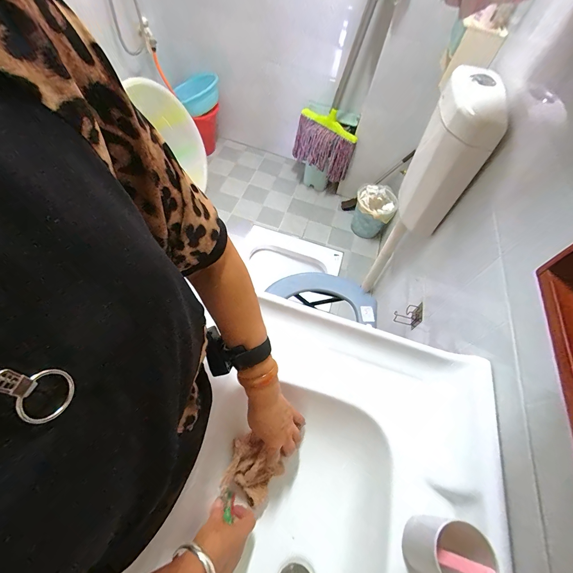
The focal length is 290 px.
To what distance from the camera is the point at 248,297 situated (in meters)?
0.383

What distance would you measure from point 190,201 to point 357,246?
168.0 cm

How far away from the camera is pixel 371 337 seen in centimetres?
54.2

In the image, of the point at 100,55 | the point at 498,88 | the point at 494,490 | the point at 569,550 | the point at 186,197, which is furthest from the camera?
the point at 498,88

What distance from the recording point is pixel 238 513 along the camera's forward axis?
0.472 m

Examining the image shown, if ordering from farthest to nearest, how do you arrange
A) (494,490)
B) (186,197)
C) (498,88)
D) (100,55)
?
(498,88) → (494,490) → (186,197) → (100,55)

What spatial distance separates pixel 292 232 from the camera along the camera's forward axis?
1.814 meters

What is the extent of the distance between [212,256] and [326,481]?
19.68 inches

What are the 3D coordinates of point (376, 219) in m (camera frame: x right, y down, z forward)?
(0.504, -0.379, 1.637)

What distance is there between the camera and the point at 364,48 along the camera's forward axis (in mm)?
1494

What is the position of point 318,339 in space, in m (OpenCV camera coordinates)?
(0.061, 0.102, 0.555)

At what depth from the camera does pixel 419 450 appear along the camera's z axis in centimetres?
48.9

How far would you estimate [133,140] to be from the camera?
8.08 inches

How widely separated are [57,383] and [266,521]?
57.0 cm

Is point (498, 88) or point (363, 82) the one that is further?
point (363, 82)

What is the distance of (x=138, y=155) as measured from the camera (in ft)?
0.691

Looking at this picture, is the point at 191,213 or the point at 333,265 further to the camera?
the point at 333,265

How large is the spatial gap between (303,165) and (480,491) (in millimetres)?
1972

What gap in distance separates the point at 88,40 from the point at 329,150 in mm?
1693

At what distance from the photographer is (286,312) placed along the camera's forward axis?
553 millimetres

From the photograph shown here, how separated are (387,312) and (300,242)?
0.655 m

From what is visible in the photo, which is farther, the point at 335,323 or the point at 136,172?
the point at 335,323

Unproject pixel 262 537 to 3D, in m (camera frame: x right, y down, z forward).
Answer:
(-0.044, 0.455, 0.528)
